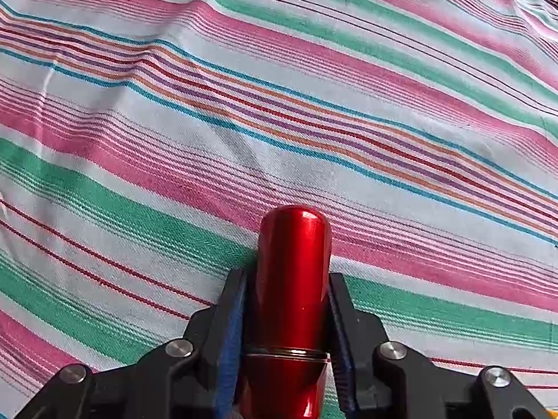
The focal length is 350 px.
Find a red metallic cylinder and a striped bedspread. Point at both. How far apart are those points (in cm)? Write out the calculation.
Red metallic cylinder: at (285, 359), depth ~ 9.1 cm
Striped bedspread: at (115, 89), depth ~ 14.2 cm
Offset across the image ~ 12.0 cm
Depth offset = 14.2 - 9.1 = 5.1 cm
Distance = sqrt(offset across the image**2 + depth offset**2) = sqrt(12.0**2 + 5.1**2) = 13.0 cm
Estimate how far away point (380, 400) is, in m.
0.066
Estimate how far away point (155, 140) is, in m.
0.136
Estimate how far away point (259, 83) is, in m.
0.158
